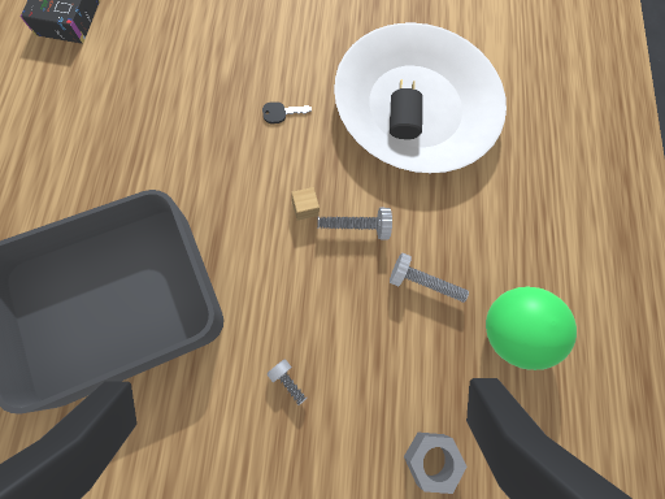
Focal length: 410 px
| range to the tray at column 100, row 300 | 34.2 centimetres |
| range to the block at column 305, row 203 | 36.2 centimetres |
| range to the nut at column 448, row 469 | 32.0 centimetres |
| range to the bolt at column 286, row 380 | 32.8 centimetres |
| range to the ball at column 531, row 328 | 30.4 centimetres |
| range to the charger at column 405, row 113 | 38.4 centimetres |
| front-most of the point at column 278, row 373, the point at column 425, row 33 | the point at column 278, row 373 |
